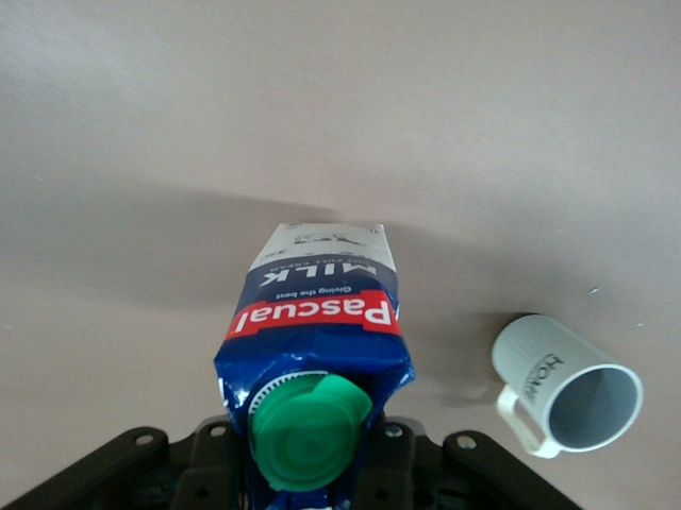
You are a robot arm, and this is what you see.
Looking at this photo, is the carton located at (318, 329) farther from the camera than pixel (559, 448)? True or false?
False.
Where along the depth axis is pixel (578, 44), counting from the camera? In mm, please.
327 mm.
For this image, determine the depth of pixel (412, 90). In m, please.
0.322 m.
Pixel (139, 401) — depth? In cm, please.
37.7 cm.
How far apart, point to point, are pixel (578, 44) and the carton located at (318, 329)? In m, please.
0.342 m.
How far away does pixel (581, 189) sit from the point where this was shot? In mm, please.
366 mm.
